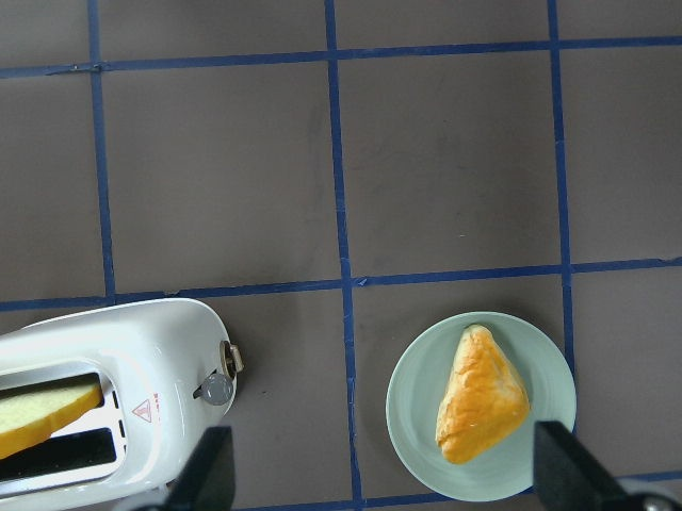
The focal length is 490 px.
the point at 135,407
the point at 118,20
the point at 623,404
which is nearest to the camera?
the point at 135,407

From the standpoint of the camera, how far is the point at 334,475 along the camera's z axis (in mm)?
529

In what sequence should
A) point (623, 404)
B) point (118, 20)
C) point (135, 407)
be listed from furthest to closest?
point (623, 404)
point (118, 20)
point (135, 407)

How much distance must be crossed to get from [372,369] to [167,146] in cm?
31.8

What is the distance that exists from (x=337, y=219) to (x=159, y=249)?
18.8cm

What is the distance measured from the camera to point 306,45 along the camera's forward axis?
0.513 metres

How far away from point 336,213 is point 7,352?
1.011ft

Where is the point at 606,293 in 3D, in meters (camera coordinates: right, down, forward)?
(0.283, 0.045, 0.536)

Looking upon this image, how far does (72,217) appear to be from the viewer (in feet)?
1.661

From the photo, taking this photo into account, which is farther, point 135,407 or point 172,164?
point 172,164

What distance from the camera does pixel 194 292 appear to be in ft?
1.690

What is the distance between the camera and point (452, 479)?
1.711 ft

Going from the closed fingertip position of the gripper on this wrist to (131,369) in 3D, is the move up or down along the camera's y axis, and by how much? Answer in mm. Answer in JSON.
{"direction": "down", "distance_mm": 25}

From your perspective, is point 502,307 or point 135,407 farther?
point 502,307

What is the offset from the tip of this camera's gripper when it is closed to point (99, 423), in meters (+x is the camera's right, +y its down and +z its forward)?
(-0.191, 0.065, 0.198)

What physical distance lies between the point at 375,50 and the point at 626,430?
19.52 inches

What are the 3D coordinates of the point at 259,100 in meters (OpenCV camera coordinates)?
(-0.091, -0.158, 0.512)

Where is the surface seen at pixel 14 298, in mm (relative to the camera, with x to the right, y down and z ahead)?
(-344, 48, 506)

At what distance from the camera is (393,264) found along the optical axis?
0.525m

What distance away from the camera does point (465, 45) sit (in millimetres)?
520

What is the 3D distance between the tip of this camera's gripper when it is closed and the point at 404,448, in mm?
387

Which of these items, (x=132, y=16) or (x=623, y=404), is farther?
(x=623, y=404)

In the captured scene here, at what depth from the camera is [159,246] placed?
20.16 inches

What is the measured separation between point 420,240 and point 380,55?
0.650 ft

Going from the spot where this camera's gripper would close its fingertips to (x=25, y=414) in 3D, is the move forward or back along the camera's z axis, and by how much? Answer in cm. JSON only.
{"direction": "forward", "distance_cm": 15.4}

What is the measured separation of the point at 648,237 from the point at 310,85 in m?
0.401

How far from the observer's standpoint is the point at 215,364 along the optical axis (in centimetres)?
44.1
